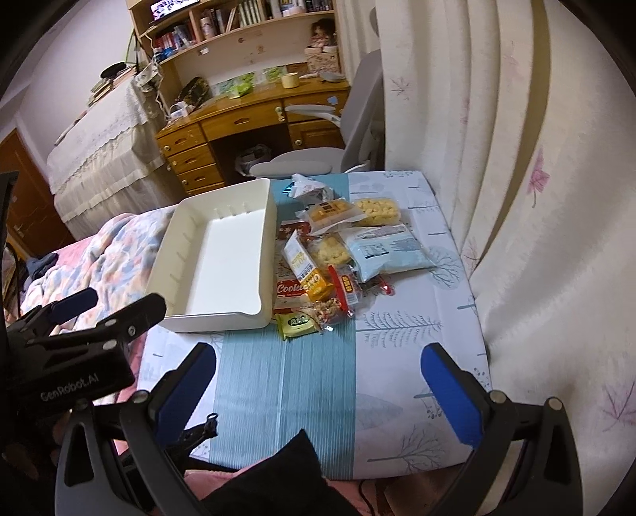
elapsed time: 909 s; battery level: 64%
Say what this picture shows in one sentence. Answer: Robot grippers are held over a table with an empty off-white bin and a pile of packaged snacks in a bedroom.
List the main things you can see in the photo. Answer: Bin, snack packets, table, curtain, desk, chair, bed, grippers
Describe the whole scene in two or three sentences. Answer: A table covered with a leaf-patterned cloth holds an empty off-white bin next to a heap of colourful packets, with black grippers in the foreground. Behind it are a wooden desk with drawers, a grey office chair and shelves of books. A bed with a pastel blanket is on the left and a pale curtain hangs on the right.
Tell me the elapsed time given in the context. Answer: 909 s
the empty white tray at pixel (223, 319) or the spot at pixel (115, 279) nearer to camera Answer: The empty white tray at pixel (223, 319)
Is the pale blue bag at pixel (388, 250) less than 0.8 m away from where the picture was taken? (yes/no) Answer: Yes
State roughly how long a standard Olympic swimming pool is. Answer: A standard Olympic swimming pool is 50 metres long.
